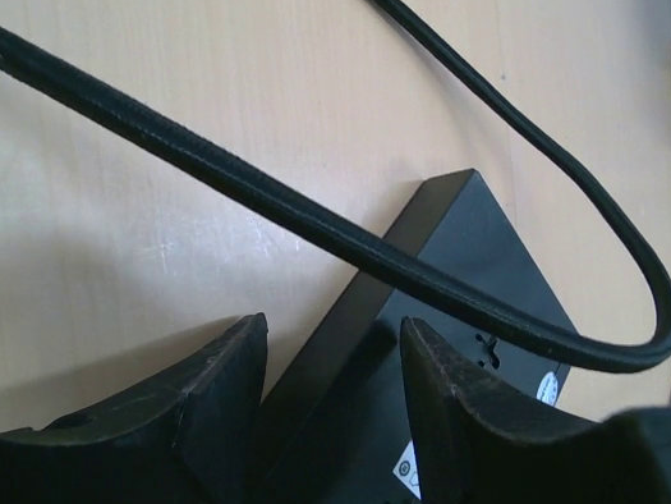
The surface at (432, 445) or the surface at (27, 308): which one is nearer the camera? -> the surface at (432, 445)
The surface at (50, 122) or the surface at (228, 14): which one is nearer the camera? -> the surface at (50, 122)
The surface at (116, 79) or the surface at (239, 184): which one is nearer the camera? -> the surface at (239, 184)
How far from the camera would you say the surface at (189, 367) is? -> 10.1 centimetres
need distance the surface at (432, 445) to the surface at (189, 367) -> 5.0 centimetres
